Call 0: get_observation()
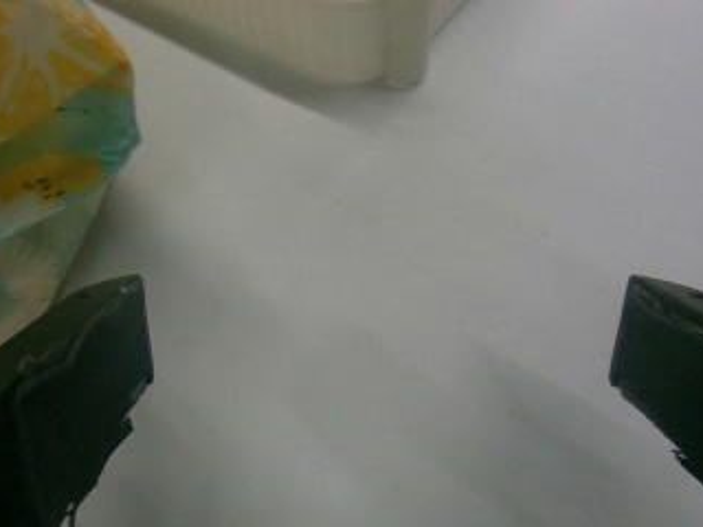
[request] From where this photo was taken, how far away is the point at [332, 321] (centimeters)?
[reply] Approximately 13.2 cm
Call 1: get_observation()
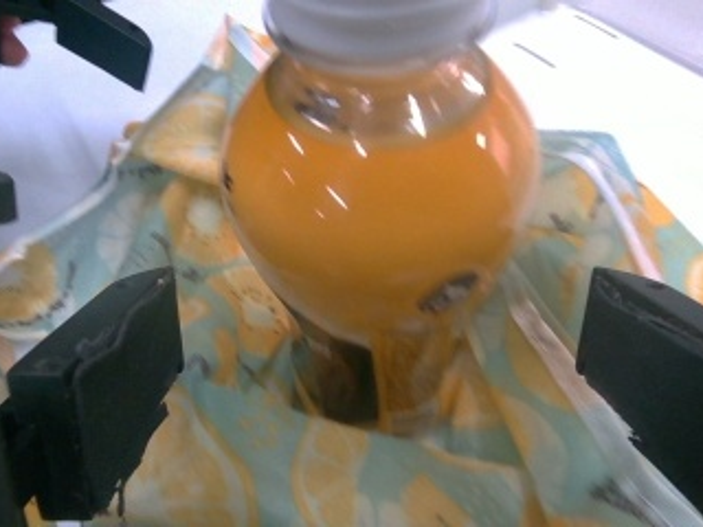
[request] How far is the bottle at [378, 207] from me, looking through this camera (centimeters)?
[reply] Approximately 7.2 cm
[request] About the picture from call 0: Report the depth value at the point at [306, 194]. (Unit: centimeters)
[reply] Approximately 15.2 cm
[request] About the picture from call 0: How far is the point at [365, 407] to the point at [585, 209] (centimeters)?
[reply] Approximately 8.8 cm
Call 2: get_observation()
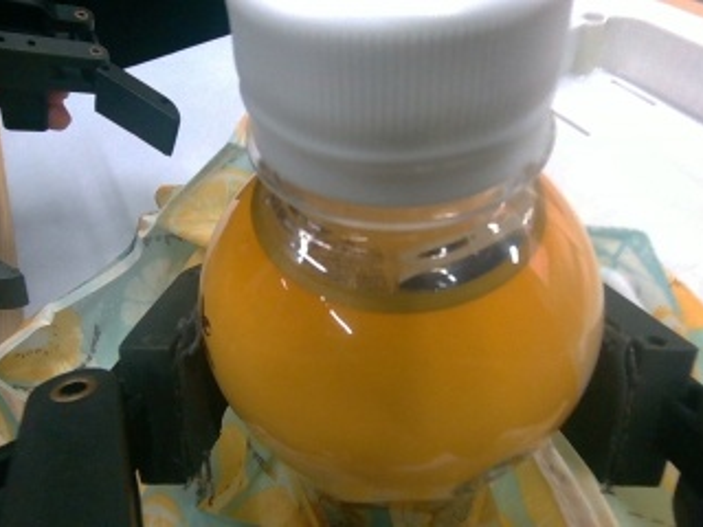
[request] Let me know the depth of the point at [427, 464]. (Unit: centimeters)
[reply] Approximately 6.2 cm
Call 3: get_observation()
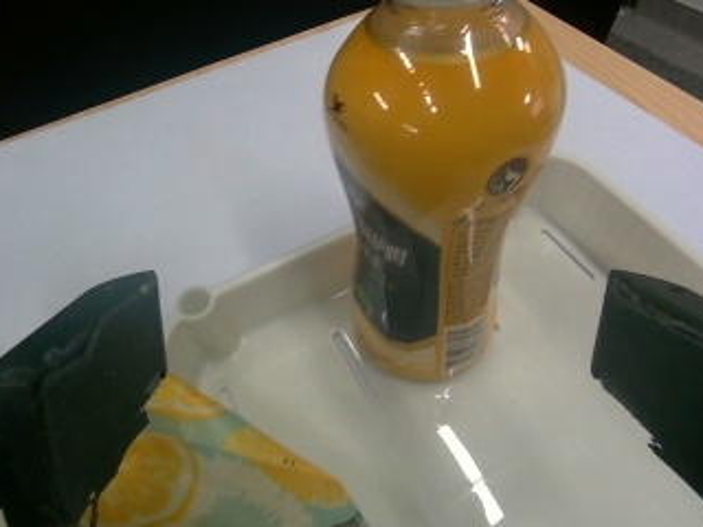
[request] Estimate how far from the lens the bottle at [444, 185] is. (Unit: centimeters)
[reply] Approximately 11.2 cm
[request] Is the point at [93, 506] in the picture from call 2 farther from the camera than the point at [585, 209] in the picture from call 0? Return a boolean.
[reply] False
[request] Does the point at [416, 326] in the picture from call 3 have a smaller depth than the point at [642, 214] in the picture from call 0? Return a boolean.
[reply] False
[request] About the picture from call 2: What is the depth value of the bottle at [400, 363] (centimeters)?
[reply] Approximately 6.0 cm
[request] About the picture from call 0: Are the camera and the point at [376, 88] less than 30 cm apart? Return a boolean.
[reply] True
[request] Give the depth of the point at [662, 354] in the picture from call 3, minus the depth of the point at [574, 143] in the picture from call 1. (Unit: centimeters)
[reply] -8.5 cm
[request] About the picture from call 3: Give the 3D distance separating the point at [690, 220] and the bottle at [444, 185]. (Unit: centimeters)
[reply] Approximately 20.6 cm
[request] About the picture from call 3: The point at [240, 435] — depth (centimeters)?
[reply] Approximately 14.1 cm
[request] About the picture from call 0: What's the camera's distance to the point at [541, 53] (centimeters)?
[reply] Approximately 17.7 cm
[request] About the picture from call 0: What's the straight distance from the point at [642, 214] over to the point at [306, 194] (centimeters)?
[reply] Approximately 10.1 cm
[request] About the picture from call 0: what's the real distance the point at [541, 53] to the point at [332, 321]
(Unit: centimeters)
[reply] Approximately 12.8 cm
